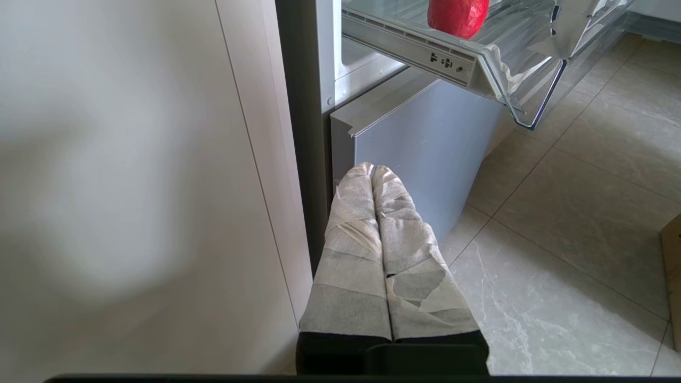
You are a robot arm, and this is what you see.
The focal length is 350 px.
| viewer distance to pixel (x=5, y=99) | 9.3 inches. |
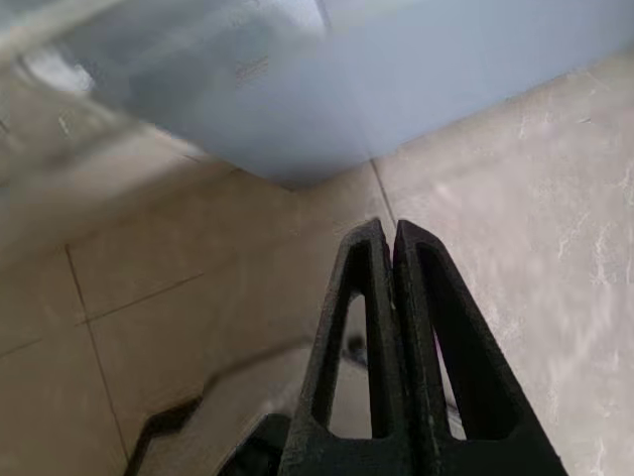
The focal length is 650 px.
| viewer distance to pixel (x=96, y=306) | 49.3 inches. |
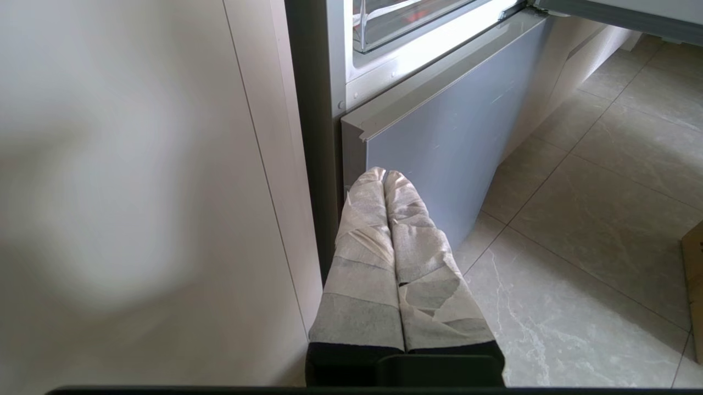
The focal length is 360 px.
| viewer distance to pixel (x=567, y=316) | 44.0 inches. |
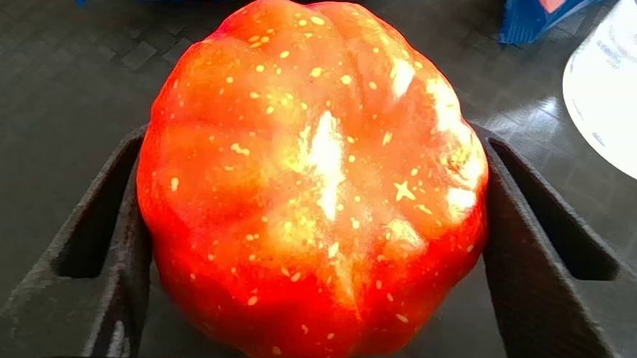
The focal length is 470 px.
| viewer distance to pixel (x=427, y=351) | 5.2 inches. |
